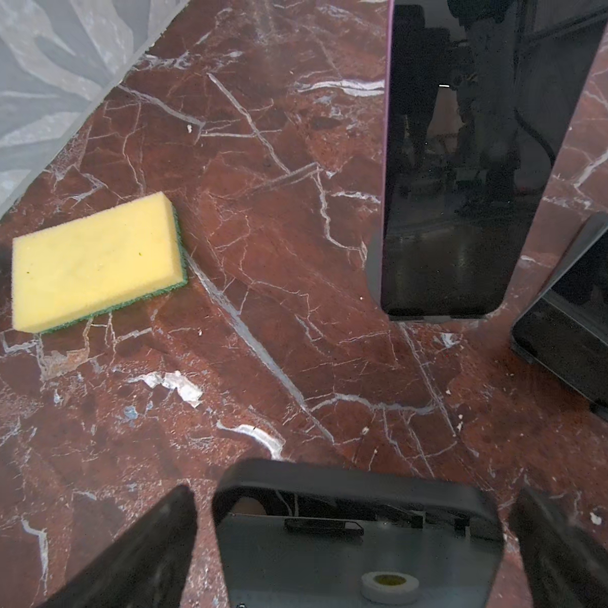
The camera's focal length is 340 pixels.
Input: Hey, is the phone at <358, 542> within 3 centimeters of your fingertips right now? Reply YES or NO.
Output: YES.
